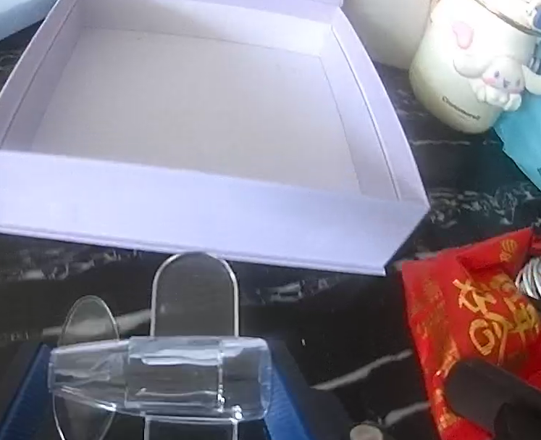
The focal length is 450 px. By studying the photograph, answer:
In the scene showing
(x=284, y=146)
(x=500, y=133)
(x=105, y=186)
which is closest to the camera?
(x=105, y=186)

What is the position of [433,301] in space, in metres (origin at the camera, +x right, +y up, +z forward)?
(0.054, -0.025, 0.136)

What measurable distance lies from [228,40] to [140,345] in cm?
32.3

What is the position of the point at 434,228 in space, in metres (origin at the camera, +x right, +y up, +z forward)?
(0.117, -0.006, 0.298)

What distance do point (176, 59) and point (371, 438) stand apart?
31.8 cm

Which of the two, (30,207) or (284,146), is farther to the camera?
(284,146)

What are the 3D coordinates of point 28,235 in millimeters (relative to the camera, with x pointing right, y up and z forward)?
(-127, -8, 210)

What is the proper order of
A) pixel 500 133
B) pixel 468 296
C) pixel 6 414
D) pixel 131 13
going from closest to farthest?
pixel 6 414
pixel 468 296
pixel 131 13
pixel 500 133

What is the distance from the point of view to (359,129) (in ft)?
0.998

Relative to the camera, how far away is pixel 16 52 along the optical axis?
0.304 m

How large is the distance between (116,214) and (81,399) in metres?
0.119

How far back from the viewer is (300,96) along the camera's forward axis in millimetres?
341

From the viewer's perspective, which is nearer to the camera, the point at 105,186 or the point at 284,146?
the point at 105,186

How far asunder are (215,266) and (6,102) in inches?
6.00

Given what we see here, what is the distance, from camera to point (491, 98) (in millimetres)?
324

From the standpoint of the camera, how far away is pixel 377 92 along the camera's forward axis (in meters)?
0.283

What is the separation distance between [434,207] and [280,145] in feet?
0.400

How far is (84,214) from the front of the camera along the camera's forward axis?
204 mm

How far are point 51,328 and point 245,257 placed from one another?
0.347ft

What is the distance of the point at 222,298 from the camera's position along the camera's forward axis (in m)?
0.129

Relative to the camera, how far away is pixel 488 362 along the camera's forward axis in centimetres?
10.8

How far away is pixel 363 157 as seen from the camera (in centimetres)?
29.6

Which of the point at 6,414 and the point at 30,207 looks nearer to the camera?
the point at 6,414
